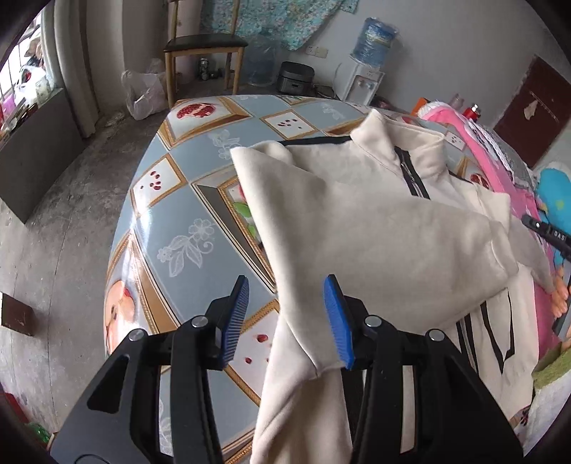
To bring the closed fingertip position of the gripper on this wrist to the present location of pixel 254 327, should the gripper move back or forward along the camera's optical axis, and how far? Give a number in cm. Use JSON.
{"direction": "forward", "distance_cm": 2.4}

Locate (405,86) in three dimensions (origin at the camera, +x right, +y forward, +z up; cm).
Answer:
(110.1, 151.8, 130.3)

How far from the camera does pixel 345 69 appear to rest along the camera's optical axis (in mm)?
1369

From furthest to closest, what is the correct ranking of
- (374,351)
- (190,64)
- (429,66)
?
(429,66)
(190,64)
(374,351)

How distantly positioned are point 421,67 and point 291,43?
47.18 inches

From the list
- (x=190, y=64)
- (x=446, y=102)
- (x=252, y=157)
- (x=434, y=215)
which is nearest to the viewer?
(x=252, y=157)

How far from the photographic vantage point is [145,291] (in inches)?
5.82

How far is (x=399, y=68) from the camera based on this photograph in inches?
53.60

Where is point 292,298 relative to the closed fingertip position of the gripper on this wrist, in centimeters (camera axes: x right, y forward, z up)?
(0.4, 1.8, -1.5)

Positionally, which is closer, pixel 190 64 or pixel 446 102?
pixel 190 64

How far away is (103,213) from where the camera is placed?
0.632 meters

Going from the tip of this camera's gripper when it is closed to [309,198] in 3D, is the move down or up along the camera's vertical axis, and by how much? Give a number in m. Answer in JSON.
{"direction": "up", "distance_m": 0.062}

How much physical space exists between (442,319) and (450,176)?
320 millimetres

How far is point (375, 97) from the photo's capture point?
63.53 inches

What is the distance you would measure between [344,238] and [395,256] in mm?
58

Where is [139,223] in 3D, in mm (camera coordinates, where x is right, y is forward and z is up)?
(-146, 181, 3)

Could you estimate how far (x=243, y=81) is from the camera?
4.341 feet

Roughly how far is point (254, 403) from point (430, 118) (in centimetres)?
82.6

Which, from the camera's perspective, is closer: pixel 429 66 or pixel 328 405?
pixel 328 405

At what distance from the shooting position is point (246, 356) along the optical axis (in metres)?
0.141

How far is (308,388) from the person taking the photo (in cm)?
12.9

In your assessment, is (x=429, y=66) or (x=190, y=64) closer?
(x=190, y=64)

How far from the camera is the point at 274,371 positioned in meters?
0.120

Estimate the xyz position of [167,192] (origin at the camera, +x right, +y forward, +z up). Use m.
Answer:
(-0.122, 0.199, 0.035)

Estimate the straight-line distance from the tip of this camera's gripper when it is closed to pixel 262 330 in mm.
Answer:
54

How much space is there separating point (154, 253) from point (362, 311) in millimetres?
169

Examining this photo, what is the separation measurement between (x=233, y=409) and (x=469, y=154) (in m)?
0.671
